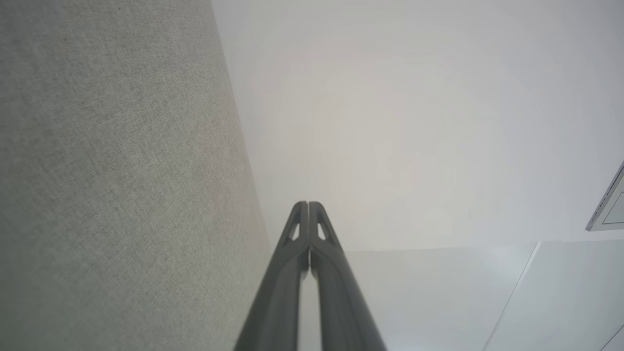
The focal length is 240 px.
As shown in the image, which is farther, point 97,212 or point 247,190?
point 247,190

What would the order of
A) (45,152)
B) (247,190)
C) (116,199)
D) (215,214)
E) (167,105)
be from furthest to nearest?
(247,190) → (215,214) → (167,105) → (116,199) → (45,152)

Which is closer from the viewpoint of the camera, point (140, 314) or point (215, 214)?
point (140, 314)

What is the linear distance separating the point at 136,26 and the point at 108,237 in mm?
166

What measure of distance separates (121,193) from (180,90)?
12.6 cm

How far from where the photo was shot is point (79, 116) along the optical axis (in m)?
0.14

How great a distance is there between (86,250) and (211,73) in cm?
26.0

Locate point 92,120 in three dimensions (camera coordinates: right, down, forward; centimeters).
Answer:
(-13.9, -3.3, 14.8)

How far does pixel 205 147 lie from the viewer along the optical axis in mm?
287

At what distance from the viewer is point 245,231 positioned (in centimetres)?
40.1

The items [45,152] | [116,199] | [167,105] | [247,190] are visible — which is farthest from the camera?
[247,190]

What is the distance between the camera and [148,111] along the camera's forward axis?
0.20 m

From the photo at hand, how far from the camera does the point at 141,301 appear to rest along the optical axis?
0.583 ft

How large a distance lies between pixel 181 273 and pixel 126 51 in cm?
19.5

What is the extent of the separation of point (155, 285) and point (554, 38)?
2.195ft

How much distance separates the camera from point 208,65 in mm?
319

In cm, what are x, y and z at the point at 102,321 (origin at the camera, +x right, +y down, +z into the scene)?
(-13.5, 9.8, 14.8)

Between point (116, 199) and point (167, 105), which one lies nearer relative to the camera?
point (116, 199)

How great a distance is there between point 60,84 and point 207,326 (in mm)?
262

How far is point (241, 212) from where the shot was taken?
1.272ft

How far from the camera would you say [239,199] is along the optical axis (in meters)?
0.38

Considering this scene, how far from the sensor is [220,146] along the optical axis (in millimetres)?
328

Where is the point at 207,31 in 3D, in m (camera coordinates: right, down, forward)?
(-0.142, -0.194, 0.326)
